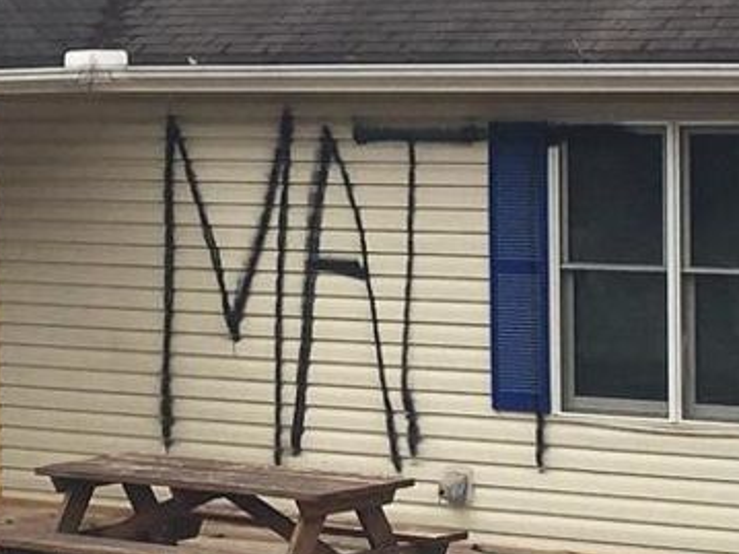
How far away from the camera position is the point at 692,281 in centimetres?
1429

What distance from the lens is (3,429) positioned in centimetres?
1666

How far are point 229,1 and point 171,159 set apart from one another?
898 millimetres

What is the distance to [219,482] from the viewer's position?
12950mm

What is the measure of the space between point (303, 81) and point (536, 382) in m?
1.88

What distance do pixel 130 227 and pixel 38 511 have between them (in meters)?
1.68

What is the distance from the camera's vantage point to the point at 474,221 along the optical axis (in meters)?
14.8

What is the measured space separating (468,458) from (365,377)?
72cm

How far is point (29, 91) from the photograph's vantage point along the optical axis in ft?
49.4

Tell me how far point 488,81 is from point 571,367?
5.02 ft

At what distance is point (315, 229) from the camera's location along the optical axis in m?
15.3

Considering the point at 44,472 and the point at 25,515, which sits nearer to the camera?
the point at 44,472

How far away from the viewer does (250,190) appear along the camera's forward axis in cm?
1552

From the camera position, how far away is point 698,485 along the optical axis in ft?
46.8

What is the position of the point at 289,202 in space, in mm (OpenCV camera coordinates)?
(-417, -385, 15407)

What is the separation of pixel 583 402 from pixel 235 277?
2.10 m

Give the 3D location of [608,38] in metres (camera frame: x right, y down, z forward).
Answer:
(1.12, -1.12, 14.00)

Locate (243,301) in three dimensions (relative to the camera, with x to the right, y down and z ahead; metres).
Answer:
(-0.66, 0.13, 15.63)

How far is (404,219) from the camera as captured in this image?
15047mm
